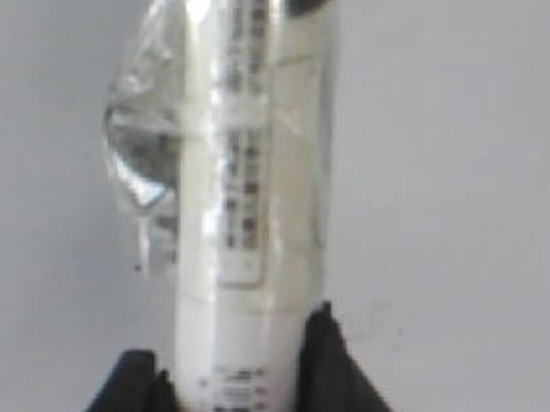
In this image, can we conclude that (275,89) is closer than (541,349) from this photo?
Yes

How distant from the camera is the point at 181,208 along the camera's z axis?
0.11 metres

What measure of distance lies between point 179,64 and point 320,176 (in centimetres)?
2.1

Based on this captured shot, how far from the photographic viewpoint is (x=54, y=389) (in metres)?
0.20

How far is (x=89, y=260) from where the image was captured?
0.610 feet

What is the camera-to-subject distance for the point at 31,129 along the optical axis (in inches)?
6.90

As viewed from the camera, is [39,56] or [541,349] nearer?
[39,56]

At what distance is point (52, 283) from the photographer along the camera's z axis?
0.612ft

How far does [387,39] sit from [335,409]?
9.2 centimetres

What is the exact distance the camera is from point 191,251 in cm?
10.9

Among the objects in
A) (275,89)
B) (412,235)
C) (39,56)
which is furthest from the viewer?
(412,235)

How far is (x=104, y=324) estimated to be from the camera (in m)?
0.19

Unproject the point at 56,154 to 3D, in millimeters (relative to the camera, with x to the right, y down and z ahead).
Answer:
(-41, -10, 177)

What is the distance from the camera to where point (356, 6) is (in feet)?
0.57

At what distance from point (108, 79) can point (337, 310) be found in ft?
0.22

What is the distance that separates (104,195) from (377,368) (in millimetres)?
69

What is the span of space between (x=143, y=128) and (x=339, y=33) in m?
0.07

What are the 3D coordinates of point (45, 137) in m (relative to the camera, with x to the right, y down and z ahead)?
(-0.043, -0.013, 0.176)

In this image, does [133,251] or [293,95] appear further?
[133,251]

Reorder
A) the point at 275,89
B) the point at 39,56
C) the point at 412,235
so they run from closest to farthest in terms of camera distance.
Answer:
the point at 275,89, the point at 39,56, the point at 412,235

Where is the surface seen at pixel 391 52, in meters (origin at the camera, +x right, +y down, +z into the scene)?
(0.022, -0.029, 0.177)

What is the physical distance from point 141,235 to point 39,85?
0.06 m

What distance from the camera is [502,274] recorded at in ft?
0.64
